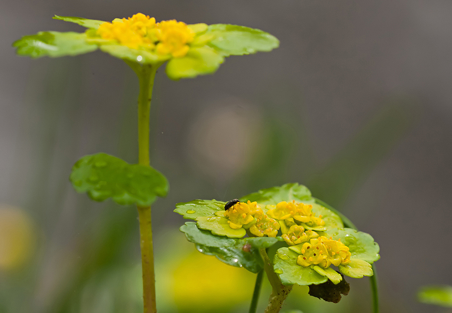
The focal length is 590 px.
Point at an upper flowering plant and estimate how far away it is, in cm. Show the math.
Location: (152, 42)
Edges: (15, 42), (277, 46)
Size in pixels = √((277 - 15)² + (46 - 42)²) = 262 px
True size ≈ 4.1 cm
Depth = focal length × true size / size in pixels = 590 × 4.1 / 262 = 9.2 cm
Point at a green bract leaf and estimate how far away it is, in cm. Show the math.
Location: (117, 180)
Edges: (72, 171), (167, 189)
Size in pixels = √((167 - 72)² + (189 - 171)²) = 97 px
True size ≈ 1.5 cm
Depth = focal length × true size / size in pixels = 590 × 1.5 / 97 = 9.1 cm
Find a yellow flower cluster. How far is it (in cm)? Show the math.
Location: (149, 35)
Edges: (98, 27), (192, 40)
Size in pixels = √((192 - 98)² + (40 - 27)²) = 95 px
True size ≈ 1.5 cm
Depth = focal length × true size / size in pixels = 590 × 1.5 / 95 = 9.3 cm
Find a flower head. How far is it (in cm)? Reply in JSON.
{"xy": [324, 253], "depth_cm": 9.7}
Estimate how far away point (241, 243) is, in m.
0.095
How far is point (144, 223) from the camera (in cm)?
9.8
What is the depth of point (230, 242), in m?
0.095
